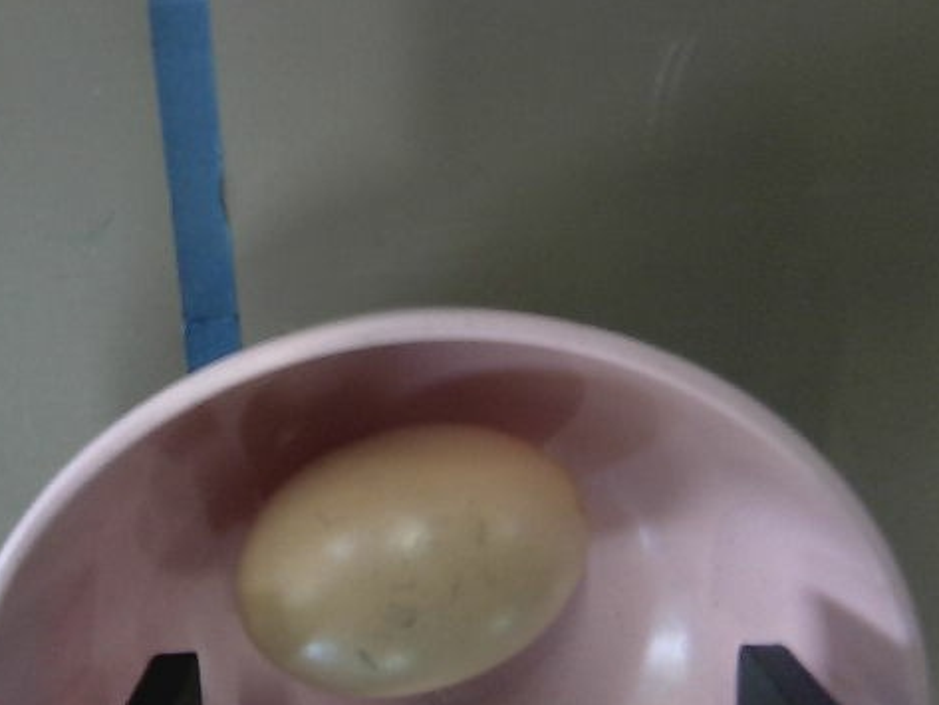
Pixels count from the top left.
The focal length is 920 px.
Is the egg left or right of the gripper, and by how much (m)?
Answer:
0.009 meters left
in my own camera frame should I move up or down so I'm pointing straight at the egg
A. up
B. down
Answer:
A. up
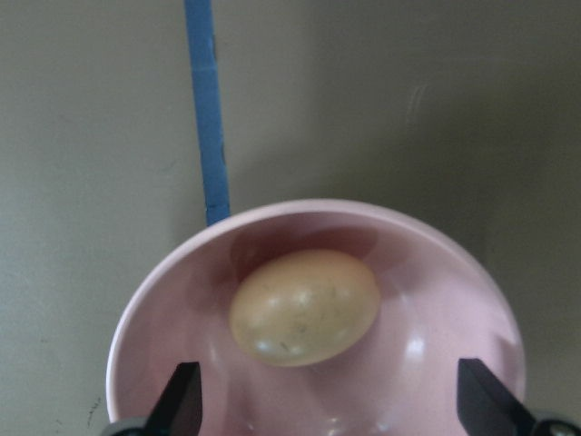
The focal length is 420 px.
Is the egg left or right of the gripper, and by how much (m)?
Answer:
0.007 meters left
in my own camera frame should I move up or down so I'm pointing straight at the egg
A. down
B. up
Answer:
B. up
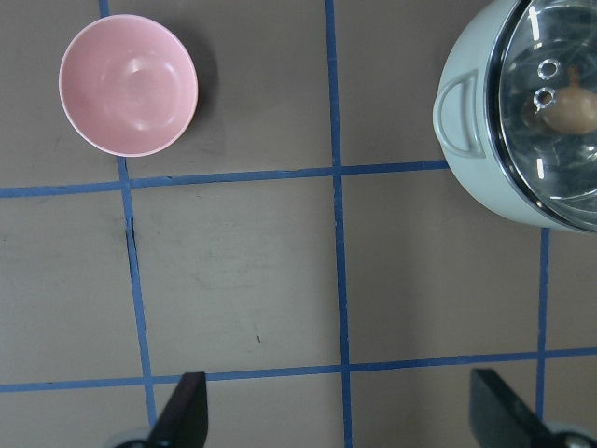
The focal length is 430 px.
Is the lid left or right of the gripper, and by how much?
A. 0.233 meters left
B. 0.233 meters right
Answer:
B. 0.233 meters right
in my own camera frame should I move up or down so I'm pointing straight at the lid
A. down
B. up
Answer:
B. up
